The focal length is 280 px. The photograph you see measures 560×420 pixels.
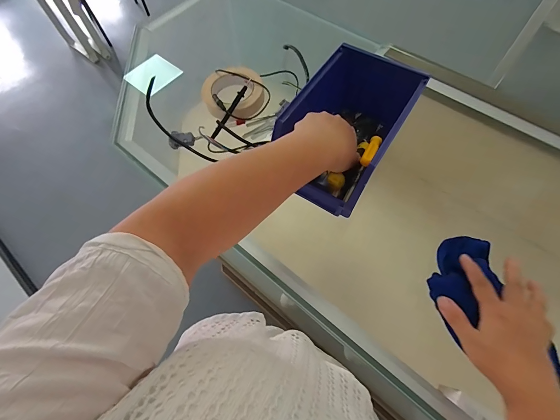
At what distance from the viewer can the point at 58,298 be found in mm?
177

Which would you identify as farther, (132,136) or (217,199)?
(132,136)

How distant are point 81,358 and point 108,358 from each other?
0.046ft

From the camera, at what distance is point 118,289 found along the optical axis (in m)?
0.19

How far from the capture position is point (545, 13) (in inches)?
44.95

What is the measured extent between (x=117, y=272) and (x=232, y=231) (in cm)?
10.4

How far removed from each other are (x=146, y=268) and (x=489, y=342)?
34.5cm

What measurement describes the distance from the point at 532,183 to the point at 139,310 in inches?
32.48

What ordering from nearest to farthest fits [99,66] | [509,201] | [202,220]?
[202,220] < [509,201] < [99,66]

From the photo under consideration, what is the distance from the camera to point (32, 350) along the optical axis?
0.15 meters

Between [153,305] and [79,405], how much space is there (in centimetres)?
6.3

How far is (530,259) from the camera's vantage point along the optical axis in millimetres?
683

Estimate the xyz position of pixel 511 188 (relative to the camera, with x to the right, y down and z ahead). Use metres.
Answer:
(0.559, -0.051, 0.682)

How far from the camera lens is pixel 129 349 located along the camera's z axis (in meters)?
0.18

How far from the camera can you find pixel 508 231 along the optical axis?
696 millimetres

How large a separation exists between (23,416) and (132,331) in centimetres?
5.9

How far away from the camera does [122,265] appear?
0.20 m

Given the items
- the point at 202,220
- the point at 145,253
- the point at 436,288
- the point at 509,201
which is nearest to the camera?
the point at 145,253

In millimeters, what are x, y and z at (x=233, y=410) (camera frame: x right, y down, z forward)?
(-31, 133, 188)

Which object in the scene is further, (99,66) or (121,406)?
(99,66)

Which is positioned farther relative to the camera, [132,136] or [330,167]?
[132,136]

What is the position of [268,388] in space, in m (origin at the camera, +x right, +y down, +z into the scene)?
(-0.009, 0.136, 0.216)

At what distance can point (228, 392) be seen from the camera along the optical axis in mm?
196
